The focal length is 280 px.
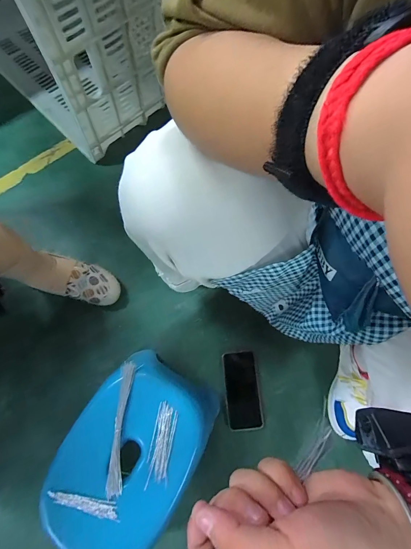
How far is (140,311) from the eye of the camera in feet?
2.243

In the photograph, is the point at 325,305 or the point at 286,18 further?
the point at 325,305

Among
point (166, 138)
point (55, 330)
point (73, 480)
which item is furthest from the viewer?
point (55, 330)

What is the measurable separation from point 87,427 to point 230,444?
33.0cm

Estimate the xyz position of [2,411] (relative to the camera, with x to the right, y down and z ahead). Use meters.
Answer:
(-0.442, 0.297, 0.601)

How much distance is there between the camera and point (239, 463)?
0.590 meters

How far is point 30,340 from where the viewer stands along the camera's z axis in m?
0.648

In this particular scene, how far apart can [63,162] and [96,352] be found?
22.09 inches

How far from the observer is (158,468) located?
0.427 meters

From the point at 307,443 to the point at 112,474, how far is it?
1.392ft

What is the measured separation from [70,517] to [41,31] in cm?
80.1

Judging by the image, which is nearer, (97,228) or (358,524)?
(358,524)

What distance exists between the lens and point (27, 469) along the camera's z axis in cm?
57.8

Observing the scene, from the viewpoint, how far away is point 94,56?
1.909 ft

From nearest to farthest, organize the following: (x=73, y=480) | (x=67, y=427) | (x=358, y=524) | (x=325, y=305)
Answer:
1. (x=358, y=524)
2. (x=325, y=305)
3. (x=73, y=480)
4. (x=67, y=427)

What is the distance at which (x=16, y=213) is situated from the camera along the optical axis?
0.738 meters

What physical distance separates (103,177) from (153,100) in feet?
0.876

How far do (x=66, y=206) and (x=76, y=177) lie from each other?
9.4 cm

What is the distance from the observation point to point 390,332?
1.084 feet

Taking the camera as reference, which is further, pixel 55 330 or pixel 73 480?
pixel 55 330

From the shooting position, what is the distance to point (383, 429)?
18.9cm

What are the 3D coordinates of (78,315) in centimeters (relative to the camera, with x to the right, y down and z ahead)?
(-31.3, 10.1, 67.9)

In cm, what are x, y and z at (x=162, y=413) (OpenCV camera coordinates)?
(-7.1, 22.6, 45.0)
